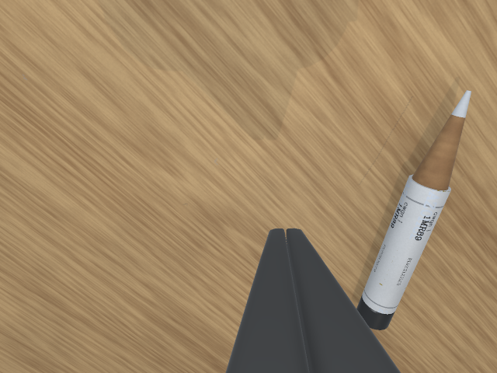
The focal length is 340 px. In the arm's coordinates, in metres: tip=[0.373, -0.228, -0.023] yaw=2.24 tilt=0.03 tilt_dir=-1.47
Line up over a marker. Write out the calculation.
Marker: at (412, 224)
Going straight down, the gripper lands at: (278, 177)
Error right in the picture: about 0.059 m
Error up in the picture: about -0.016 m
Picture right, in the arm's axes = (cos(yaw), sin(yaw)) = (cos(2.24), sin(2.24)) = (-0.620, 0.784)
Picture up, in the arm's axes = (-sin(yaw), cos(yaw)) = (-0.784, -0.620)
Move = error right * picture right + error up * picture up = 0.059 * (-0.620, 0.784) + (-0.016) * (-0.784, -0.620) = (-0.024, 0.056) m
Goal = tip + move = (0.373, -0.228) + (-0.024, 0.056) = (0.349, -0.172) m
Length of the move = sqrt((-0.024)^2 + 0.056^2) = 0.061 m
Lined up to begin with (within 0.02 m)? 0.061 >= 0.02, so no
